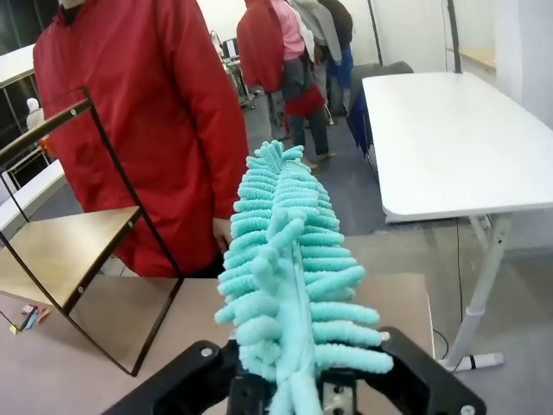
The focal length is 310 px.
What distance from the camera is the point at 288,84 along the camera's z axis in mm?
2146

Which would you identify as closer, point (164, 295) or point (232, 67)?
point (164, 295)

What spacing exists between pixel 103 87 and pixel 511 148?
940mm

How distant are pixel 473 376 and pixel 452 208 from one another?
832 mm

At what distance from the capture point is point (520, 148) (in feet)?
1.962

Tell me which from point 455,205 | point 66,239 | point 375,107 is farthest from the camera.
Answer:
point 375,107

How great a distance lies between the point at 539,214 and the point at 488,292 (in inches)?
31.69

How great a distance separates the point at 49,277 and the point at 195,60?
0.463m

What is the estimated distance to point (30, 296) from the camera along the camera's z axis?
314mm

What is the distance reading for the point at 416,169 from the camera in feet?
2.068

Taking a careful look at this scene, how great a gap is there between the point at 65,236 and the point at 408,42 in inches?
151.83

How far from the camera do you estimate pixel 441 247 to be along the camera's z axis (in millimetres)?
1449

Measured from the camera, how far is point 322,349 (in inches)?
3.49

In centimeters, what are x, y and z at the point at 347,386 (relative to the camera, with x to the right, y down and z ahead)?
(2.1, 5.0, 8.0)

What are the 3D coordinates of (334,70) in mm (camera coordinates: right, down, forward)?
(610, -1550, 3022)

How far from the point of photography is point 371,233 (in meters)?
1.690

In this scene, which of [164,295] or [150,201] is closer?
[164,295]

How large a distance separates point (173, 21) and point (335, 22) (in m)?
3.013

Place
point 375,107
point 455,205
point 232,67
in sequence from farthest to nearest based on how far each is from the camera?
point 232,67, point 375,107, point 455,205

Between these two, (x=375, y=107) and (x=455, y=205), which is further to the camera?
(x=375, y=107)

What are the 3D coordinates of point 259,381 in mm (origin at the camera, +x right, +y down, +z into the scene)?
(-5, 50, 84)

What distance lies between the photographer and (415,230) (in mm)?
1610

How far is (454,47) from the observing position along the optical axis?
3.882 feet
